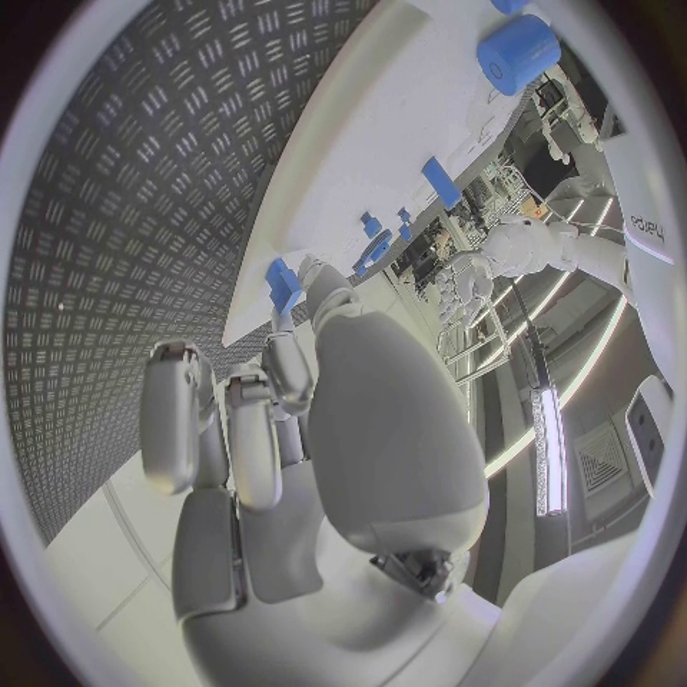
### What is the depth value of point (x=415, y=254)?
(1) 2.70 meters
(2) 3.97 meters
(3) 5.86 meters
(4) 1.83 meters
(4)

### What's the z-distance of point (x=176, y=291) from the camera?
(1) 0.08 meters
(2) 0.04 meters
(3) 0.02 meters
(1)

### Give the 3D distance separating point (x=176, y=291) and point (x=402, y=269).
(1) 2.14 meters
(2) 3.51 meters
(1)

